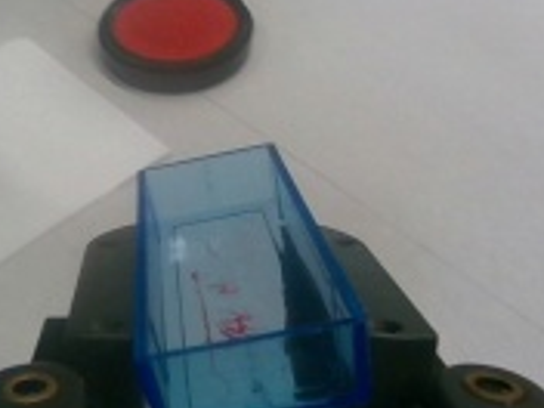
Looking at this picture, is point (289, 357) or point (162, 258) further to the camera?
point (162, 258)

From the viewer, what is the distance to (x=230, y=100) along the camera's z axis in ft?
0.946

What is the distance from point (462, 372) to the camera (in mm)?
78

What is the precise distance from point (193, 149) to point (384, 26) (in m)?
0.119

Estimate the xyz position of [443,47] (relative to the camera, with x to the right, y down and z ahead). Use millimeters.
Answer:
(74, -69, 321)

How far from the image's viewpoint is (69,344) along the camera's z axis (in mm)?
75

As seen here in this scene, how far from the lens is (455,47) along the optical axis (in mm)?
321

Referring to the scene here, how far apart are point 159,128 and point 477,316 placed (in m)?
0.139

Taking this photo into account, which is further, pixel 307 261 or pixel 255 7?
pixel 255 7

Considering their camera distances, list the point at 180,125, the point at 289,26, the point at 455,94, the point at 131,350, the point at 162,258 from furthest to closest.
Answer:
the point at 289,26 → the point at 455,94 → the point at 180,125 → the point at 162,258 → the point at 131,350

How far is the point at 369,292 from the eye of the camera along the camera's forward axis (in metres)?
0.088

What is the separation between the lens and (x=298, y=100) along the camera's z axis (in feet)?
0.955

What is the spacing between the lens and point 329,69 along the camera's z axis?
0.305 m

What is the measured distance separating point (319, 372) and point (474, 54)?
269 millimetres

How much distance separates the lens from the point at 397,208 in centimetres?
25.7

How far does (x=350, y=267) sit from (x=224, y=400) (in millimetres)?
29

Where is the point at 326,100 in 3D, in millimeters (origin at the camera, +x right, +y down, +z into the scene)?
(21, -43, 292)

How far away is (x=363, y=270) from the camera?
9.3 centimetres

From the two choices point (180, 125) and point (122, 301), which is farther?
point (180, 125)

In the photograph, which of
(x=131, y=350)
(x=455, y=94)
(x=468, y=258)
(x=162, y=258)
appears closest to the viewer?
(x=131, y=350)

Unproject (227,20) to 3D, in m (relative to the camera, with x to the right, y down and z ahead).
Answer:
(-0.021, -0.081, 0.303)

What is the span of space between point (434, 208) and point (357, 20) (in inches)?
4.56

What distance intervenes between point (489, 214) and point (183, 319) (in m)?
0.197
